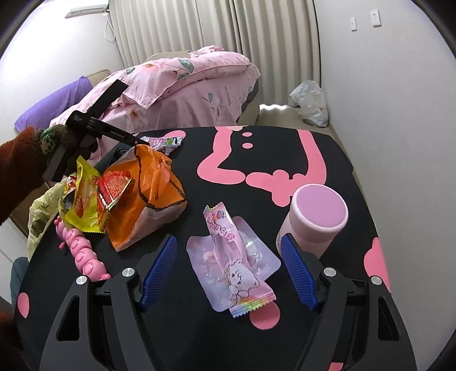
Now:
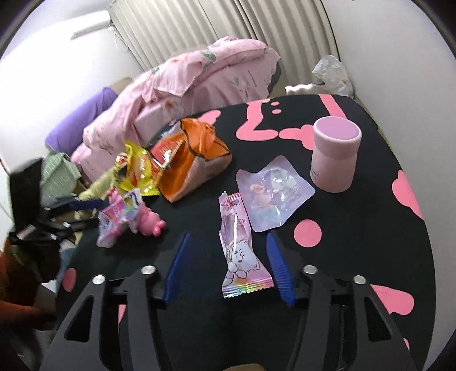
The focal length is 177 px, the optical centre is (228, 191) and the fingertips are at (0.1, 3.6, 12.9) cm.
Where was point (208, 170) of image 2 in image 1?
[158, 222]
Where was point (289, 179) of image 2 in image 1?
[249, 245]
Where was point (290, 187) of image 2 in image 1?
[250, 254]
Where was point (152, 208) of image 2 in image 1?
[98, 252]
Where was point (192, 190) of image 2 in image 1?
[141, 239]
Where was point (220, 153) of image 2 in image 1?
[174, 199]
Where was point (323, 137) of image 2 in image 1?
[302, 220]
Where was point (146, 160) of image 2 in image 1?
[96, 185]
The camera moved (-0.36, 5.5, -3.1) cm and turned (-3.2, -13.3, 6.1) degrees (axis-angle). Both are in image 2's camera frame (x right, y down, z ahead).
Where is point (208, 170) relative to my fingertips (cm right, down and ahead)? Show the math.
In image 1: (158, 222)
Lens distortion: small
With the camera's turn undone = (158, 222) rotated by (3.2, 13.3, -6.1) degrees = (205, 215)
Parallax in y = 215 - 170 = 45 px
Pixels from centre = 215 - 191 = 24 px
Depth = (focal length * move down - pixels from centre * move ahead) / parallax = (177 * 5.5 - 24 * (-3.1)) / 45 = (973.5 - (-74.4)) / 45 = 1047.9 / 45 = 23.3 cm
Right of the camera = (x - centre x) * depth / focal length = (208 - 228) * 23.3 / 177 = -2.6 cm
Down from the camera = (y - centre y) * depth / focal length = (170 - 191) * 23.3 / 177 = -2.8 cm
From the fingertips = (right, down, depth) - fingertips = (-2.6, -2.8, 23.3) - (0.1, 3.6, 12.9) = (-2.7, -6.4, 10.4) cm
Would closing now pinch that exact spot? no
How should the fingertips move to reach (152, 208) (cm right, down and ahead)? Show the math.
In image 1: (98, 252)
Lens distortion: too large to triangulate
Depth by eye ≈ 24.1 cm
Right of the camera ≈ -11.1 cm
Down from the camera ≈ 2.4 cm
From the fingertips = (right, down, depth) - fingertips = (-11.1, 2.4, 24.1) - (0.1, 3.6, 12.9) = (-11.2, -1.2, 11.2) cm
Would closing now pinch that exact spot? no
